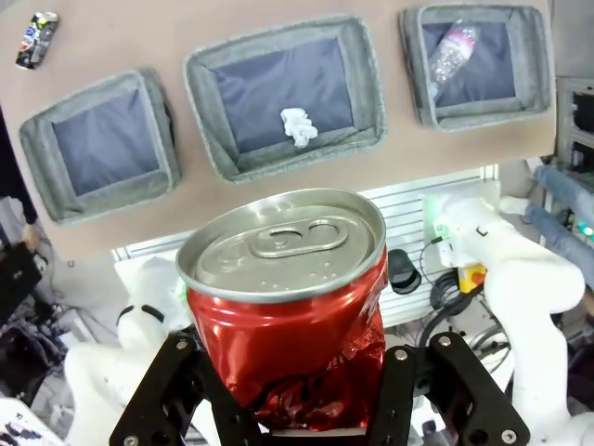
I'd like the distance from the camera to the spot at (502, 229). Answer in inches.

Maybe 25.5 inches.

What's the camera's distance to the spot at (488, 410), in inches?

The depth is 3.0 inches.

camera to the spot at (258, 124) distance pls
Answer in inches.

22.0 inches or so.

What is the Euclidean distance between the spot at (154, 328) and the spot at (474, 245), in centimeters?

Looks like 72.4 centimeters.

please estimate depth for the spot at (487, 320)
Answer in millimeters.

The camera is 1076 millimeters from the spot at (487, 320).

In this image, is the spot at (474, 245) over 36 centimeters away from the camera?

yes

